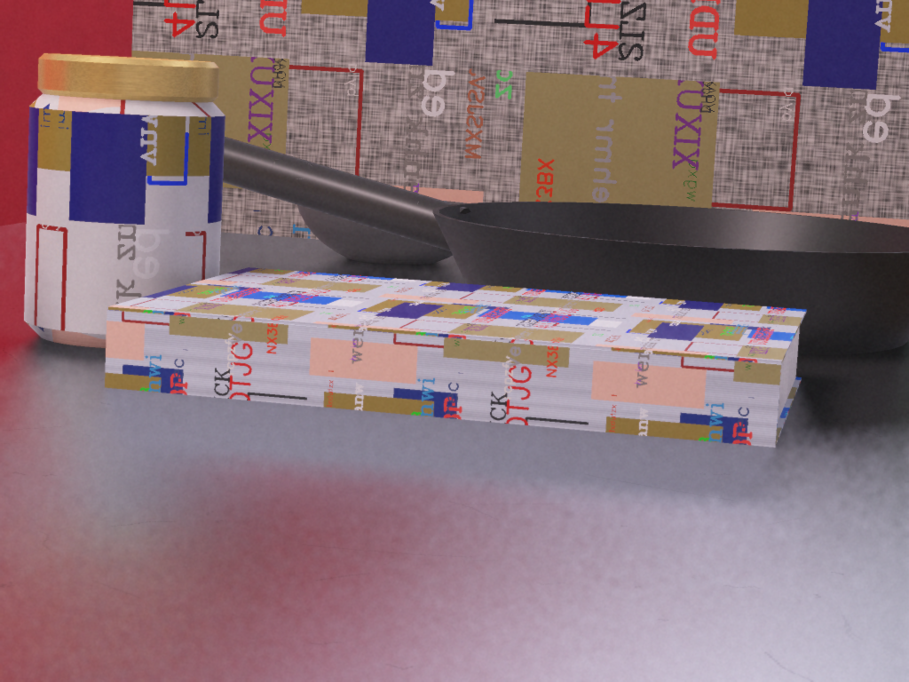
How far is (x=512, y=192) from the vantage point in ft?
4.667

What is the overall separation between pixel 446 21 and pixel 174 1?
194 millimetres

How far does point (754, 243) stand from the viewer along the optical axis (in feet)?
3.435

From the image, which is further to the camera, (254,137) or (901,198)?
(254,137)

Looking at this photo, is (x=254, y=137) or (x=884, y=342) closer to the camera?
(x=884, y=342)

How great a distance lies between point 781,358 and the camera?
0.653m

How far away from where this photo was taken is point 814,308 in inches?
33.46

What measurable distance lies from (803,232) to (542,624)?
0.637 m

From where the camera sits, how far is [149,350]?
689 mm

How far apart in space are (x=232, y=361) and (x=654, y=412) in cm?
13.8

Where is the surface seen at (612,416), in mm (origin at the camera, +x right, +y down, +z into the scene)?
(50, 24, 659)

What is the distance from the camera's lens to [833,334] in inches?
33.97

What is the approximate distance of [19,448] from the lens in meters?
0.586

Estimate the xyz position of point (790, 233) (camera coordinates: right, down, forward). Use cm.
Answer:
(16.7, -5.3, 104.2)

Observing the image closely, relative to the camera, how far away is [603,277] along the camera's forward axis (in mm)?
848

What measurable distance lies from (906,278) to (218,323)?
32.0 centimetres

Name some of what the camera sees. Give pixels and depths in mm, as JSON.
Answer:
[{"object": "pan", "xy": [815, 282], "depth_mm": 842}, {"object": "book", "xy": [465, 352], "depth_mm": 666}]

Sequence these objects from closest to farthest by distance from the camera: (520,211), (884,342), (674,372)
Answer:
(674,372) → (884,342) → (520,211)
